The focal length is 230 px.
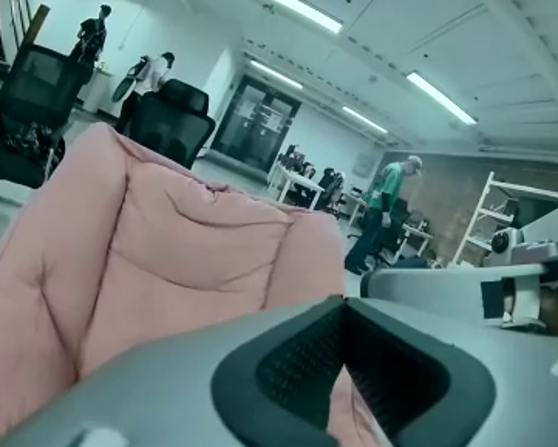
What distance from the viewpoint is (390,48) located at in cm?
230.1

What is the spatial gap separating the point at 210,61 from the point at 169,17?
1.152 m

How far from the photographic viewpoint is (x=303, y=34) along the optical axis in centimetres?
292.1

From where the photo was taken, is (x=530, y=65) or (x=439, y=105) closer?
(x=530, y=65)

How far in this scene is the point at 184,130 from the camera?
1.520m

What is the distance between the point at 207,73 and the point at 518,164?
18.348 ft

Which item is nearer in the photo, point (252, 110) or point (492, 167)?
point (492, 167)

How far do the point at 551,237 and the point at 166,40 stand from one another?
16.422 ft

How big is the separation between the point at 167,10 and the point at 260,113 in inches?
104.44

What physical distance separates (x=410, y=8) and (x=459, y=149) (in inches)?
125.00

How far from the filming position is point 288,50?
144.74 inches

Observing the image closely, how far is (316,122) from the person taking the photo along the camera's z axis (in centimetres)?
442.3

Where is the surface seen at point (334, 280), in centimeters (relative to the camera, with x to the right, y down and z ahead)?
(12.3, 13.4, 52.5)

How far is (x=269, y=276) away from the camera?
22.70 inches

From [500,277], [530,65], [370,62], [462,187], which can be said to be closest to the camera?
[500,277]

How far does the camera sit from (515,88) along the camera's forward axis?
1531 millimetres

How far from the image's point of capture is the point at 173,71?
139.68 inches

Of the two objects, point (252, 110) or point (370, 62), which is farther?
point (252, 110)

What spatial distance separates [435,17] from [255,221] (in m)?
2.660

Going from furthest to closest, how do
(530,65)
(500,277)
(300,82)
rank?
(300,82)
(530,65)
(500,277)

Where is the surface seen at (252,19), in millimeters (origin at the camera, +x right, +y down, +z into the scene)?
(-633, -3306, 3087)

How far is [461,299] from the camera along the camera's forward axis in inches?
3.81

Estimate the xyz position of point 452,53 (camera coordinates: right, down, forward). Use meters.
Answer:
(1.884, -1.938, 1.729)
